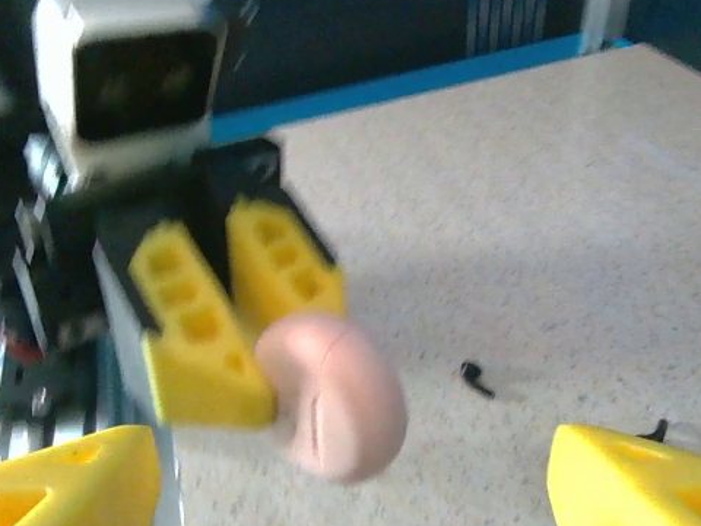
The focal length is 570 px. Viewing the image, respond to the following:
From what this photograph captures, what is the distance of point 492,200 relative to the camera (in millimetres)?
569

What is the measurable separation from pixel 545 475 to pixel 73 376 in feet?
1.136

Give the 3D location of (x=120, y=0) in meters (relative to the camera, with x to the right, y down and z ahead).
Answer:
(-0.059, -0.067, 0.143)

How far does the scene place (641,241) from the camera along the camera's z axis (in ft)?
1.678

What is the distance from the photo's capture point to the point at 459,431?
39.3 centimetres

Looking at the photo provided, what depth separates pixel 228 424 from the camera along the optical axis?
0.161 meters

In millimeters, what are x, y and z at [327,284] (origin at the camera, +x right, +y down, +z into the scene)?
(-7, 6, 178)

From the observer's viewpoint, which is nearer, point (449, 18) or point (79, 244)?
point (79, 244)

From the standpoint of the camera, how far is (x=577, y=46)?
863mm

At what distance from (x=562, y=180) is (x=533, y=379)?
25.1 cm

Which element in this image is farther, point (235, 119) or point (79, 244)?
point (235, 119)

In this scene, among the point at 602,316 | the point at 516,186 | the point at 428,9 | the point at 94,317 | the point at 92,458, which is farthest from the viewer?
the point at 428,9

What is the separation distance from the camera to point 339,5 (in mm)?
716

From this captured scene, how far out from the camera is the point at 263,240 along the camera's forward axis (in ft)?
0.623

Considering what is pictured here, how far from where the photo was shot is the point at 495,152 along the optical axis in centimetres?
63.1

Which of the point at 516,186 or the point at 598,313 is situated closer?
the point at 598,313

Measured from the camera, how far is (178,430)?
408 mm

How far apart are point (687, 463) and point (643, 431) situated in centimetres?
35.2

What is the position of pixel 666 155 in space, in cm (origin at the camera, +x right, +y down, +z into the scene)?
(33.5, -11.4, 60.2)

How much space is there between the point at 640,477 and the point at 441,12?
31.29 inches

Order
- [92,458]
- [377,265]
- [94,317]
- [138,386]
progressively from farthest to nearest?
[377,265], [94,317], [138,386], [92,458]

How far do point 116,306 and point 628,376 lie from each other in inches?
14.61

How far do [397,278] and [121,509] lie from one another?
42.8 cm
